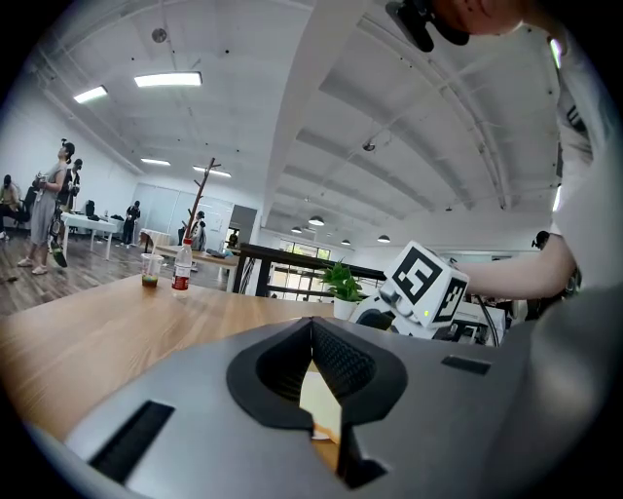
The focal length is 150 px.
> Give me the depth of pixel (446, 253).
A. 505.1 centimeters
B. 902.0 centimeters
A. 505.1 centimeters
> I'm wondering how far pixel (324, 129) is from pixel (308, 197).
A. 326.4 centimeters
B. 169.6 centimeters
A. 326.4 centimeters
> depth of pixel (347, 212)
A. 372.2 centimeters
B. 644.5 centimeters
B. 644.5 centimeters
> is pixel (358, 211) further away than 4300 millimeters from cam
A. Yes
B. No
A. Yes
